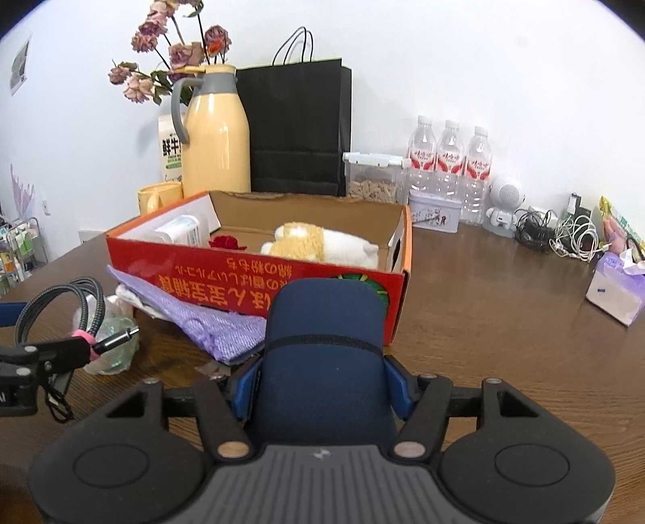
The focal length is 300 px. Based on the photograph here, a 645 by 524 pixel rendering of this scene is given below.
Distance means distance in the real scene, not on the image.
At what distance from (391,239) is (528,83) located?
0.541 metres

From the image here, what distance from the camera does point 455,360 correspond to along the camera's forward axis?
0.776ft

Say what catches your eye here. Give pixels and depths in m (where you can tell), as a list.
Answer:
- navy zip case [325,323]: 0.136 m
- purple cloth [218,323]
- plush toy [323,242]: 0.324 m
- white bottle [182,230]: 0.323 m
- small red flower [226,242]

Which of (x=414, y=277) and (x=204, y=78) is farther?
(x=204, y=78)

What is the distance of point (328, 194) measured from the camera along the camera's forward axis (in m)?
0.591

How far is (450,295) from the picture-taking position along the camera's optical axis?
334 millimetres

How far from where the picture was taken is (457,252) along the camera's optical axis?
45.6cm

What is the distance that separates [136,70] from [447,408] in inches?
35.12

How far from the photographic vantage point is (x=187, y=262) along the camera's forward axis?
256 millimetres

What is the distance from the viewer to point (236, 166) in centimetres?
51.2

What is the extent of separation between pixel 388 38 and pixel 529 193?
48.9cm

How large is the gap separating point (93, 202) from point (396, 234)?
48.28 inches

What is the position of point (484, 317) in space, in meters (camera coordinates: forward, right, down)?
(0.294, 0.176, 0.029)

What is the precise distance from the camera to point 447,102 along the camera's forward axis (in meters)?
0.528

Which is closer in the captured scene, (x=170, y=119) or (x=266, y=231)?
(x=266, y=231)

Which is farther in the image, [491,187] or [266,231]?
[491,187]

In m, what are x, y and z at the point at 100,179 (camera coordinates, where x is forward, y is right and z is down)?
(0.873, -0.868, -0.435)

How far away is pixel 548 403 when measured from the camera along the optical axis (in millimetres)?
184
